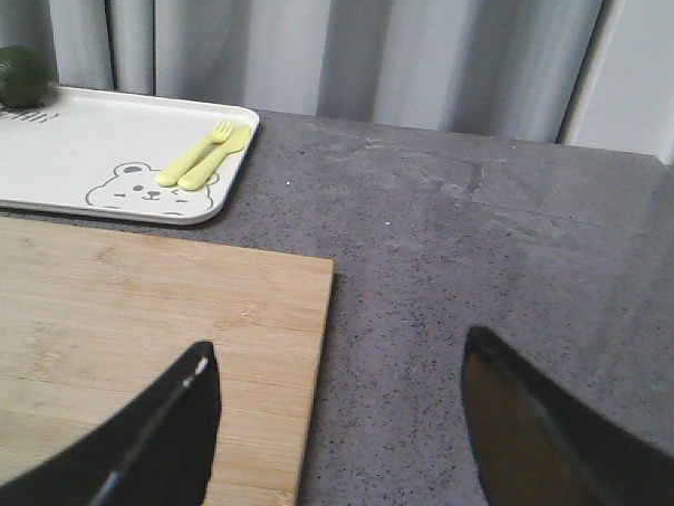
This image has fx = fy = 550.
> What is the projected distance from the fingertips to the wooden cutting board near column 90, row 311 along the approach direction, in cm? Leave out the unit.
22.8
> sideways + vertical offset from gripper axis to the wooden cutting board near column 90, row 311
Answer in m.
left 0.168, down 0.113
